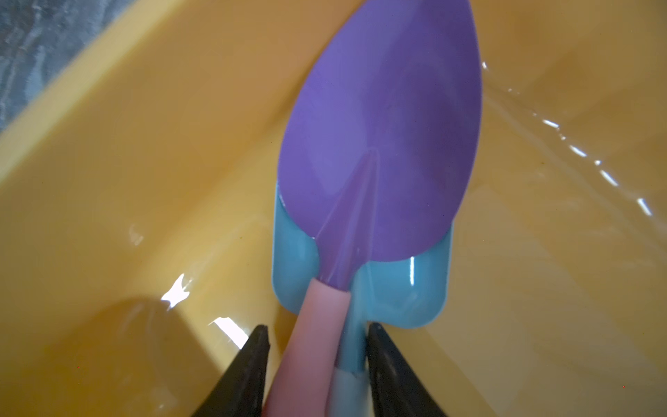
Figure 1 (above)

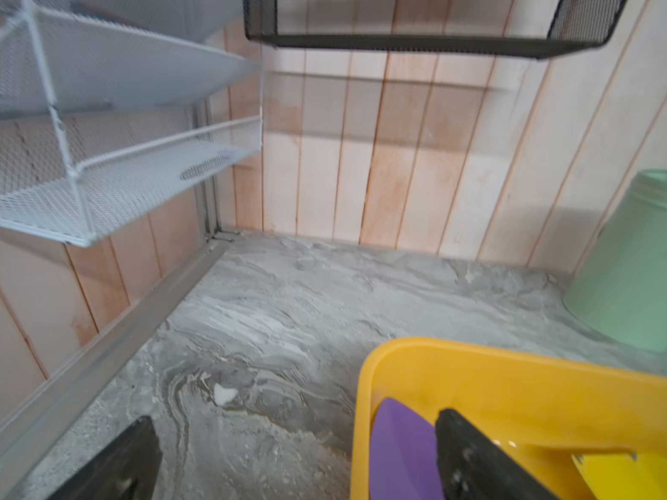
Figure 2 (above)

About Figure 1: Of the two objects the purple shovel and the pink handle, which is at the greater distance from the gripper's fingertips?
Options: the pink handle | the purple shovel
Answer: the purple shovel
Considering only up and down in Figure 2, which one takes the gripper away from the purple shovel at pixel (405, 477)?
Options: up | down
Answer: up
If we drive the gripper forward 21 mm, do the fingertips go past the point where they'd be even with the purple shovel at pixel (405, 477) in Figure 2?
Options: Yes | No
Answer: No
